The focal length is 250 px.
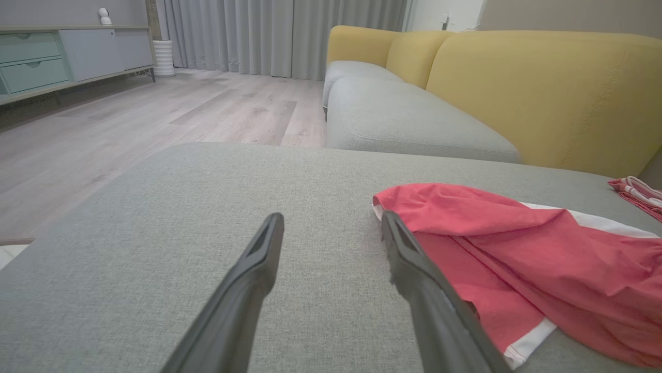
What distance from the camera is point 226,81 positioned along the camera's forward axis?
2864mm

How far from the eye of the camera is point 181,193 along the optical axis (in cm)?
32.5

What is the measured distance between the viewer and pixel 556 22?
1024mm

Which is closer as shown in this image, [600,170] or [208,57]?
[600,170]

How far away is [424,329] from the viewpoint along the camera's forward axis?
0.222ft

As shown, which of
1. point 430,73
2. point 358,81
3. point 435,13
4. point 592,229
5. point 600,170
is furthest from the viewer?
point 435,13

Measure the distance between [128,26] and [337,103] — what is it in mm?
2225

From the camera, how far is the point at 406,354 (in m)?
0.189

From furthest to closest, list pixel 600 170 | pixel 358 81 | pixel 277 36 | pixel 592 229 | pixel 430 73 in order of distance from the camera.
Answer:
pixel 277 36, pixel 430 73, pixel 358 81, pixel 600 170, pixel 592 229

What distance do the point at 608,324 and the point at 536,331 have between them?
0.054 meters

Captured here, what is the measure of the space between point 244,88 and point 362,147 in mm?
2425

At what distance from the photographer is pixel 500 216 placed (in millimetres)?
225

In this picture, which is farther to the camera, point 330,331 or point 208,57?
point 208,57

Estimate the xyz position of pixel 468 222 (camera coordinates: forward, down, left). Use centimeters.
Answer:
(22.8, 2.2, -12.5)

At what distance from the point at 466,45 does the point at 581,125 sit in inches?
31.49

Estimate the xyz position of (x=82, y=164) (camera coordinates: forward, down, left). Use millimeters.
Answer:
(1084, -148, 1109)

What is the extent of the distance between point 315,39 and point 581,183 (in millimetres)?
3595

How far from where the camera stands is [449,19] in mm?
1993

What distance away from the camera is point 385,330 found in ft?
0.658

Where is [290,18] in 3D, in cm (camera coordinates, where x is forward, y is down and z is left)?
(318.5, -229.0, 51.5)

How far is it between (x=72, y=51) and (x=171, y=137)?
42.00 inches

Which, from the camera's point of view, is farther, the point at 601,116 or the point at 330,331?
the point at 601,116

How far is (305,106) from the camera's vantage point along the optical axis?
2.242 meters
